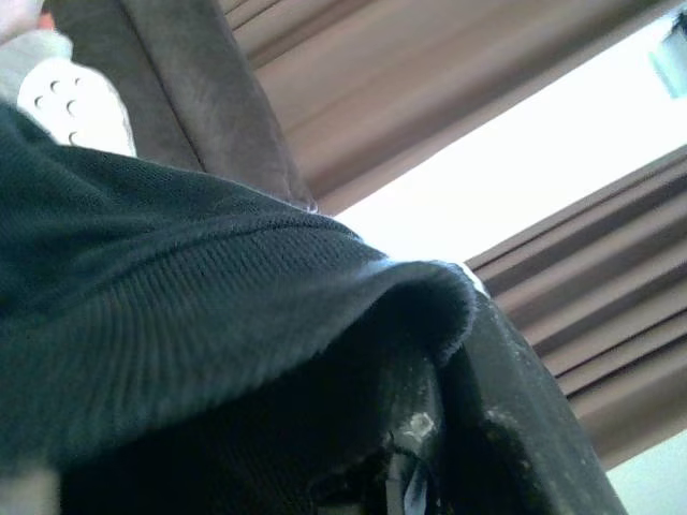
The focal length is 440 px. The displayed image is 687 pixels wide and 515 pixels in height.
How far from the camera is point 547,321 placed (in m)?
0.97

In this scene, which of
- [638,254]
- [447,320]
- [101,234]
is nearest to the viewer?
[447,320]

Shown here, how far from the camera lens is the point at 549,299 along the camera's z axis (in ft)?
3.17

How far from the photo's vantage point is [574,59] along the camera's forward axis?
3.413 feet

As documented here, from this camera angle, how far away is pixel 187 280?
65 mm

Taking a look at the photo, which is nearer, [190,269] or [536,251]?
[190,269]

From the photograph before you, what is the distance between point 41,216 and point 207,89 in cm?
95.2

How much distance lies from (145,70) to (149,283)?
1020mm

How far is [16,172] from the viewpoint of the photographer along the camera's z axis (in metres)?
0.10

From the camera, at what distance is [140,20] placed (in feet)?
3.04

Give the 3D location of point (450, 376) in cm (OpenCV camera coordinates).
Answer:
(1.5, 1.7, 6.1)

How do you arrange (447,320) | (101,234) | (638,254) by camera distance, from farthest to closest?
(638,254) → (101,234) → (447,320)

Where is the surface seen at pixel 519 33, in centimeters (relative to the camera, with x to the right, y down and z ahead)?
(41.5, -51.6, 102.4)

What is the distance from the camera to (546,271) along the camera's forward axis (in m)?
0.97

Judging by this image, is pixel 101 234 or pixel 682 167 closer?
pixel 101 234

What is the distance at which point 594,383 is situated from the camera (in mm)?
935

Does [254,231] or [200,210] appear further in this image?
[200,210]

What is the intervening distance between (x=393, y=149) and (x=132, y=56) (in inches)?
23.99

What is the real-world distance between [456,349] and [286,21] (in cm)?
124.8

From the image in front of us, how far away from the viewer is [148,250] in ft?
0.22

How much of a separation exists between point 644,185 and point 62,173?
1161 mm

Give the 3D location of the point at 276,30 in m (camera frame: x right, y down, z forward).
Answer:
(-0.176, -0.581, 1.138)

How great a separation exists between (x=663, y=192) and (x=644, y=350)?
353mm
